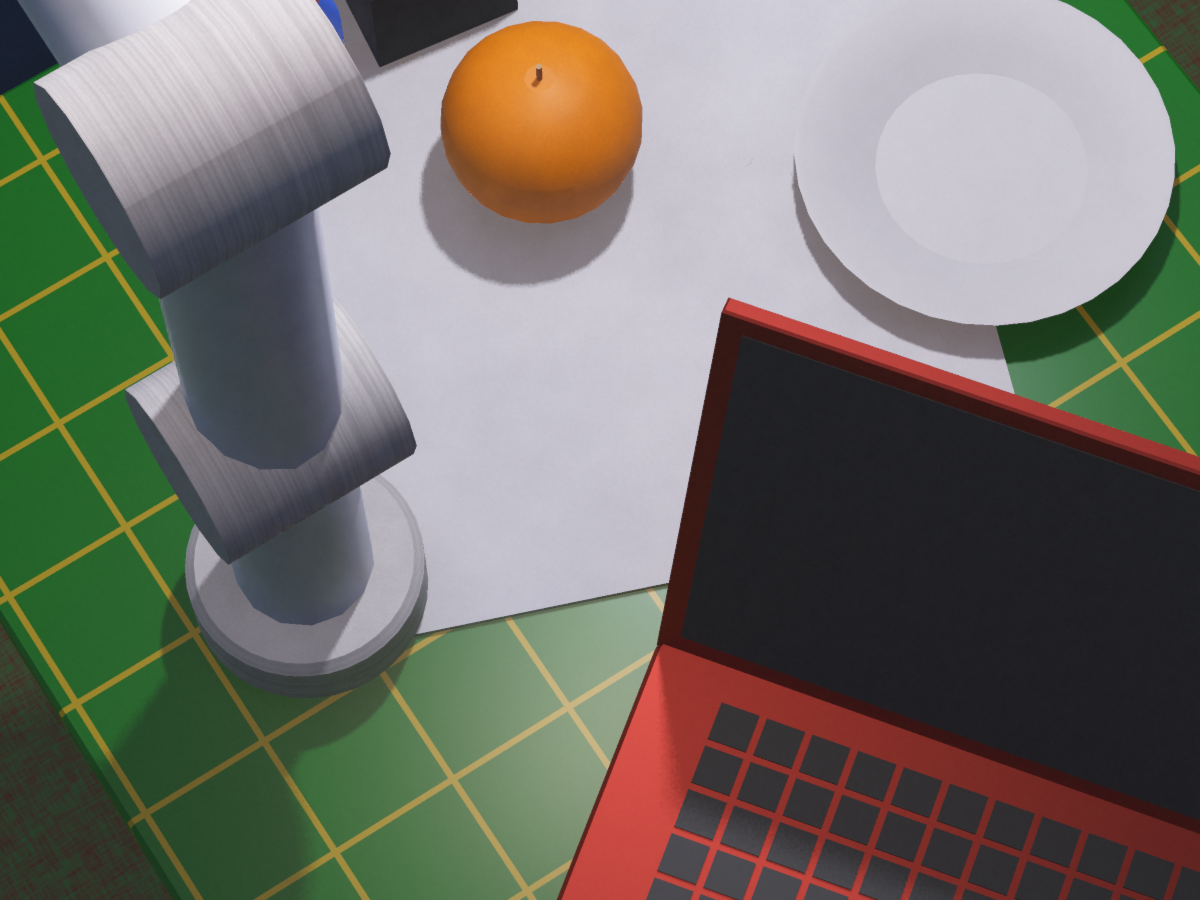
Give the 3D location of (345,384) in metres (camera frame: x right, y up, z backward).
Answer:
(-0.089, 0.023, -1.275)

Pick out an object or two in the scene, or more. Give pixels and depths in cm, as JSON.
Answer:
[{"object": "plate", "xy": [984, 157], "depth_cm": 153.4}]

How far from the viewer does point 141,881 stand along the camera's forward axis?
2401 mm

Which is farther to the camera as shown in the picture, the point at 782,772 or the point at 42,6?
the point at 782,772

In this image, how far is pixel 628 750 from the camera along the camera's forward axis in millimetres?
1432

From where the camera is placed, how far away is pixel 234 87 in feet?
3.393

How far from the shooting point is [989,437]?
4.241 feet

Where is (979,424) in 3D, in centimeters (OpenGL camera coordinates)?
(13.4, 0.9, -129.0)

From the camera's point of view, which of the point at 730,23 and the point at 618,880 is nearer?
the point at 618,880

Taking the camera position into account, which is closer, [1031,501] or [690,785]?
[1031,501]

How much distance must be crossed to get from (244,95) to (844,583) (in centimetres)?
42.4

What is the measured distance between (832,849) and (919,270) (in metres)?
0.251

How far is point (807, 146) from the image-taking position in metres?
1.521

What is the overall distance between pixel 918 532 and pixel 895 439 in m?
0.049

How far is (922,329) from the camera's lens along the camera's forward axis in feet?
4.951

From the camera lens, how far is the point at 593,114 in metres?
1.469

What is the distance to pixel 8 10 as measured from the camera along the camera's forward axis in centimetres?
221.4

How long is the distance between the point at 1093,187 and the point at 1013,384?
0.308ft
